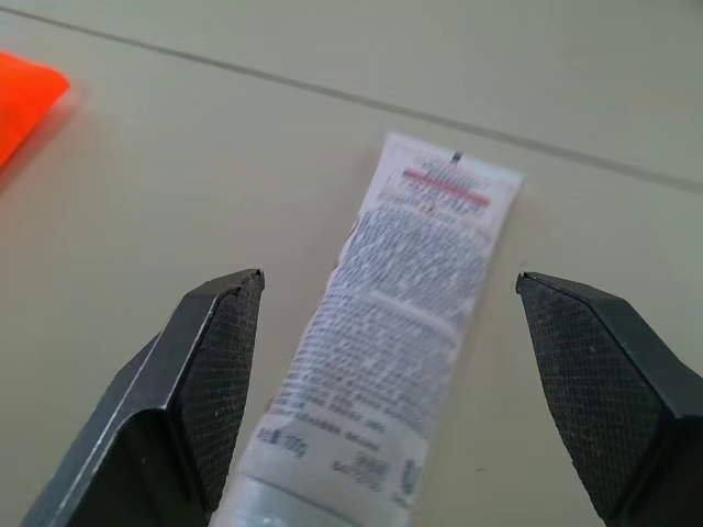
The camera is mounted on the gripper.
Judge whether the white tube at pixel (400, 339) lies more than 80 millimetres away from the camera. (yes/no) yes
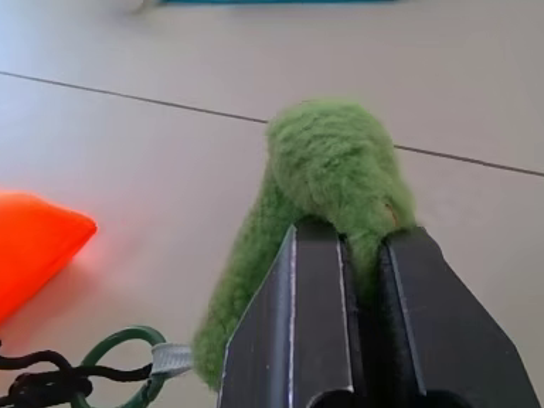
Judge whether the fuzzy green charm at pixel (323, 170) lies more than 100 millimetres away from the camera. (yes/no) no
